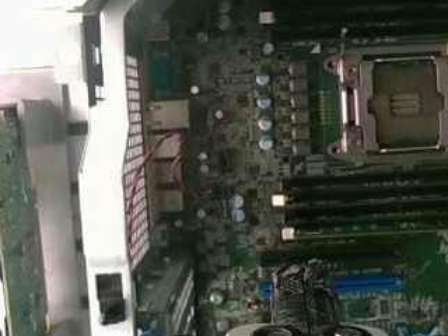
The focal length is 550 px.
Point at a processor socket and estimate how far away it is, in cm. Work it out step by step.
Location: (405, 93)
Opposite edges: (401, 45), (405, 161)
Apparent span = √((405 - 401)² + (161 - 45)²) = 116 px
Physical span ≈ 7.5 cm
Depth = focal length · physical span / apparent span = 550 · 7.5 / 116 = 35.6 cm
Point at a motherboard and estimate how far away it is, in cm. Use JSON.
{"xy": [398, 126], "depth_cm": 35.8}
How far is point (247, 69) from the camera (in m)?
0.356
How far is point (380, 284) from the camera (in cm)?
36.1
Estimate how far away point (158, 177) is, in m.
0.339
